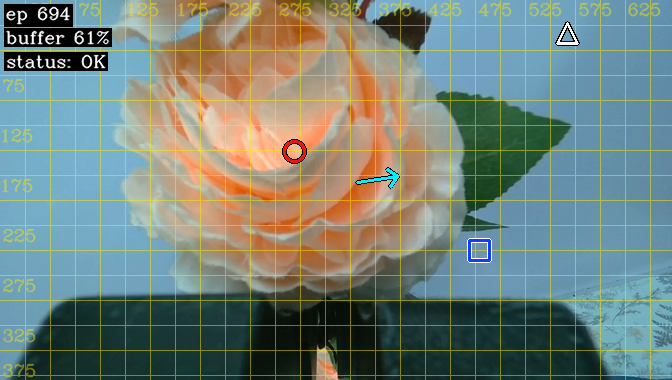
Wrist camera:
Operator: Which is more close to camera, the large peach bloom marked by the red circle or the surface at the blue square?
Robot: large peach bloom marked by the red circle
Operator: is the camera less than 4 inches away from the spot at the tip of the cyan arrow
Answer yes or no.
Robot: Yes
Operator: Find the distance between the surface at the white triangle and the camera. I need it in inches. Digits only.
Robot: 20.3
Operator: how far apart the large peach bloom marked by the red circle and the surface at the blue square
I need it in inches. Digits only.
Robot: 28.3
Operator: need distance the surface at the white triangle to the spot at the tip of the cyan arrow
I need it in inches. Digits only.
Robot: 24.2
